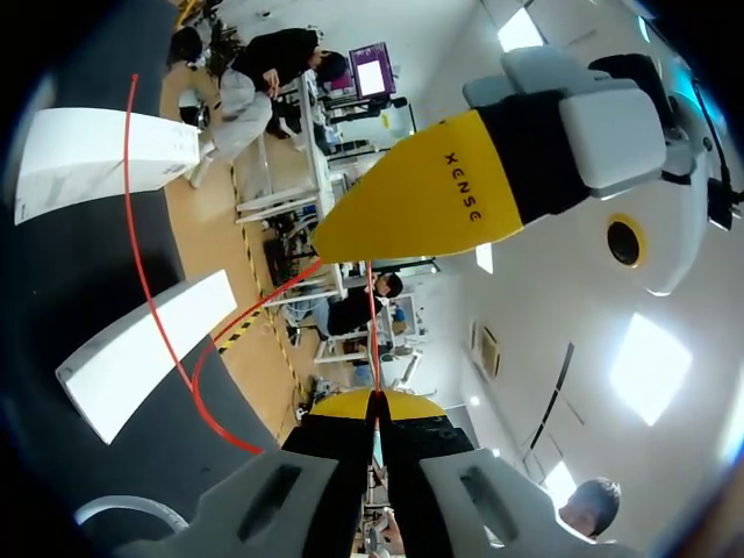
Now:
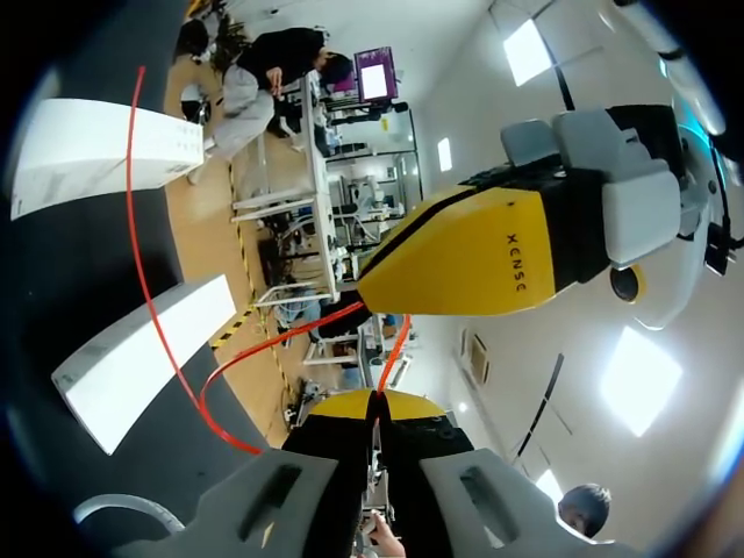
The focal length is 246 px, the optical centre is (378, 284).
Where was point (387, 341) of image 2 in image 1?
[397, 336]
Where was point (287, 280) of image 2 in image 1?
[294, 279]
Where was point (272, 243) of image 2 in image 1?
[278, 243]
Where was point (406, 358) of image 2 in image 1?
[416, 353]
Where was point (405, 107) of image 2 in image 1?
[404, 102]
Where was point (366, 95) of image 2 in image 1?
[364, 92]
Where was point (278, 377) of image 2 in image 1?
[289, 376]
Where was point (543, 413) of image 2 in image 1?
[555, 404]
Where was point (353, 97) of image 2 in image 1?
[352, 94]
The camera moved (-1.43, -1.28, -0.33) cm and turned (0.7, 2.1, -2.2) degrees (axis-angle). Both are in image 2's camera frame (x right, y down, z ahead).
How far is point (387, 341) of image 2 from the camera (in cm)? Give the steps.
In image 1: (397, 336)
Lens distortion: small
Without the rotation = (397, 336) rotated by (-0.7, -2.1, 2.2) degrees = (386, 340)
Disparity in x = 386 − 387 = -1 px, too small to triangulate
Estimated depth ≈ 477.5 cm
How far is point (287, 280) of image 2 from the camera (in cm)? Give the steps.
In image 1: (294, 279)
Lens distortion: small
Without the rotation = (294, 279) rotated by (-0.7, -2.1, 2.2) degrees = (284, 279)
Disparity in x = 284 − 287 = -3 px, too small to triangulate
Estimated depth ≈ 266.0 cm
